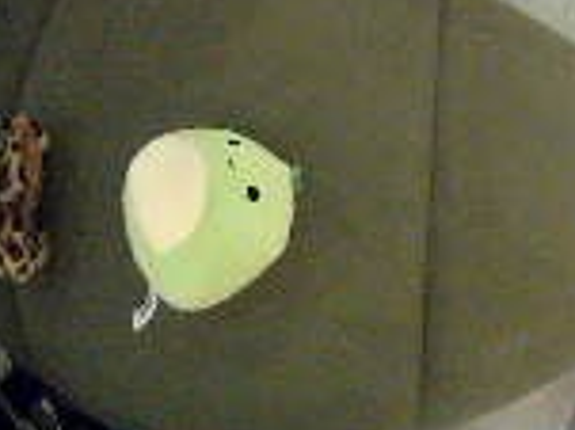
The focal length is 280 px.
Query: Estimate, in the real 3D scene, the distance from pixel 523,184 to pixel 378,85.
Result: 272 millimetres
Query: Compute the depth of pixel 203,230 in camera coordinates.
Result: 191 millimetres
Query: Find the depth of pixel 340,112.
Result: 314 millimetres
